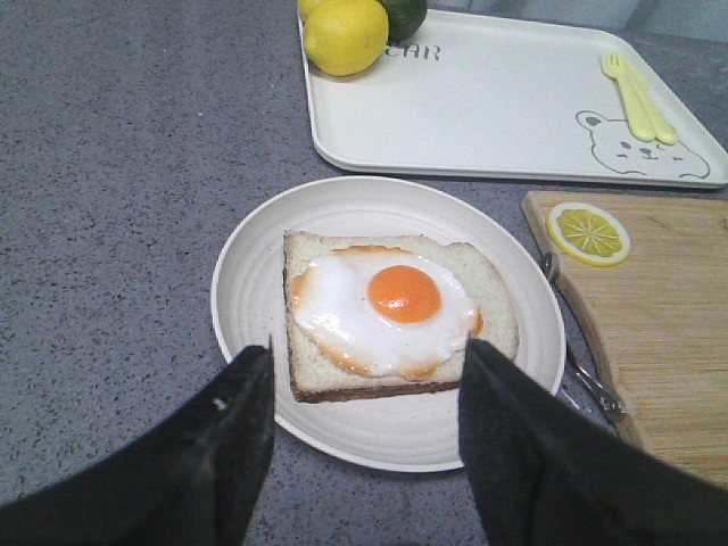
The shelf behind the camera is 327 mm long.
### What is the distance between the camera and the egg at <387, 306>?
30.9 centimetres.

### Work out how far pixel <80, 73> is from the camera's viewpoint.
44.5 centimetres.

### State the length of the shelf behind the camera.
327 mm.

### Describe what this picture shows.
A fried egg on a slice of bread sits on a white plate on a dark speckled surface, with a white tray, a wooden board and a lemon slice nearby, and two dark gripper fingers in the foreground.

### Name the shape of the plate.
The plate is round.

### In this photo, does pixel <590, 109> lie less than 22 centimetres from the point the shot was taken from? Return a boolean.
False

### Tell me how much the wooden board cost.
I can't tell what the wooden board cost from a photo.

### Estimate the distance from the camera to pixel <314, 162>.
42.4 centimetres.

